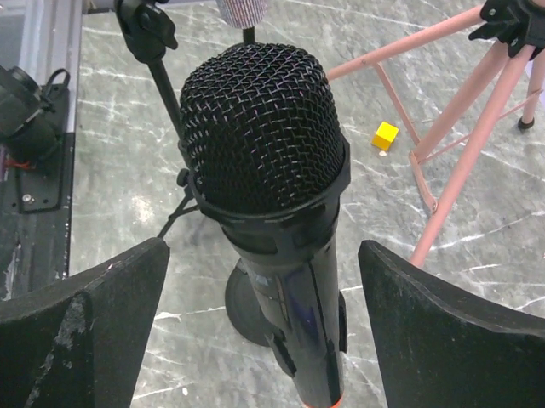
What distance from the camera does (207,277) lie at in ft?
1.510

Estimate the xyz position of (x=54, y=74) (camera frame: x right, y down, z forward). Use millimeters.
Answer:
(-330, -196, 554)

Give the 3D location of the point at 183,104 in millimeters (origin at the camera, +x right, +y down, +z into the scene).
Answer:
(-24, -26, 98)

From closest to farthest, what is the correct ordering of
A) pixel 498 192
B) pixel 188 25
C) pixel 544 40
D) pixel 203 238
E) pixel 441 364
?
pixel 441 364
pixel 544 40
pixel 203 238
pixel 498 192
pixel 188 25

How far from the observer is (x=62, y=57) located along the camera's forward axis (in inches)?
22.65

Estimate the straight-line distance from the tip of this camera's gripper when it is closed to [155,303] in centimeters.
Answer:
4.5

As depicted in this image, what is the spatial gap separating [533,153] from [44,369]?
63.8 centimetres

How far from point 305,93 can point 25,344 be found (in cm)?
7.9

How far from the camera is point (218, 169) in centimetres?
9.5

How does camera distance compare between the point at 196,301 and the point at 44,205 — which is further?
the point at 44,205

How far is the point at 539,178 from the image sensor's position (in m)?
0.519

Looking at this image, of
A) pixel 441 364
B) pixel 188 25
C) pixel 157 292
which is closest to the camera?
pixel 441 364

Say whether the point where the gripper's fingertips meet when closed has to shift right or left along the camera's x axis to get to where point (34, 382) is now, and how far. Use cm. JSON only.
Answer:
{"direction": "left", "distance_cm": 4.1}

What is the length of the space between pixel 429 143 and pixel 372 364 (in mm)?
271

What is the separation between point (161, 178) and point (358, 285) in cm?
29.6

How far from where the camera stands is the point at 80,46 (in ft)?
1.924

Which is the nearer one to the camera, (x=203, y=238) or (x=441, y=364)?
(x=441, y=364)

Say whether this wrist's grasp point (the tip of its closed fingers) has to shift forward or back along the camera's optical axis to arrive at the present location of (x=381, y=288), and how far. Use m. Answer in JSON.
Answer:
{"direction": "back", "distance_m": 0.029}

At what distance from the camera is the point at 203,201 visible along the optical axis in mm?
103

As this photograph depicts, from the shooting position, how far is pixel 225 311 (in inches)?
17.55

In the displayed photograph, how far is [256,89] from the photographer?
9.0 cm

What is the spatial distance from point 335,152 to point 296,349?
11.4cm

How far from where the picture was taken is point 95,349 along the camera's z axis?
0.311 feet

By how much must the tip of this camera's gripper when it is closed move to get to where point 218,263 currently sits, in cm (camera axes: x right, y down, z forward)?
(-6.3, 5.7, 31.8)

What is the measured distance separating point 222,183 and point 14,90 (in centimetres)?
41.9

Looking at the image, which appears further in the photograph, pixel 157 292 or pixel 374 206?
pixel 374 206

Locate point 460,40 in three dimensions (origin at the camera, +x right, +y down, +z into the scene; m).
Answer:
(0.314, -0.274, 0.609)
